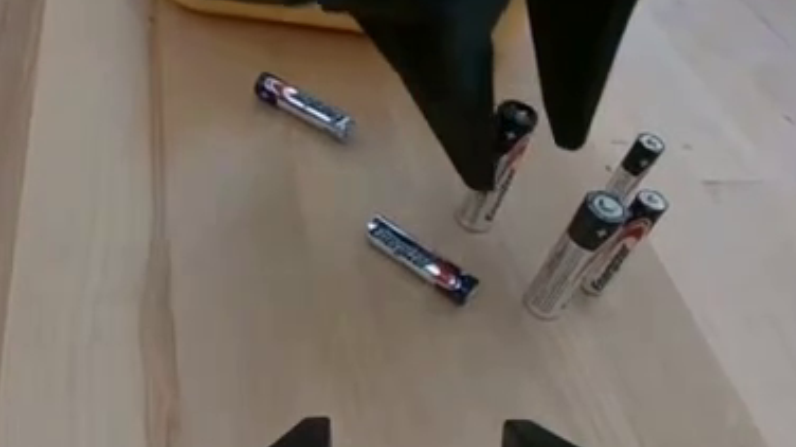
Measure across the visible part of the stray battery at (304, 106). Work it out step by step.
Physical size ≈ 4.3 cm
Endpoints: (257, 82), (351, 131)
Size in pixels = √((351 - 257)² + (131 - 82)²) = 106 px
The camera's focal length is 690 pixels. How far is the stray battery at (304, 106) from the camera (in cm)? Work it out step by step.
Distance from the camera = focal length · physical size / size in pixels = 690 · 4.3 / 106 = 28.0 cm
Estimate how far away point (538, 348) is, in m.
0.229
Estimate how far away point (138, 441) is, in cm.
18.2
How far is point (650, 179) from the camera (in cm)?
30.0
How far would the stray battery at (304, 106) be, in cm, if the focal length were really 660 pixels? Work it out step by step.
Distance from the camera = focal length · physical size / size in pixels = 660 · 4.3 / 106 = 26.8 cm
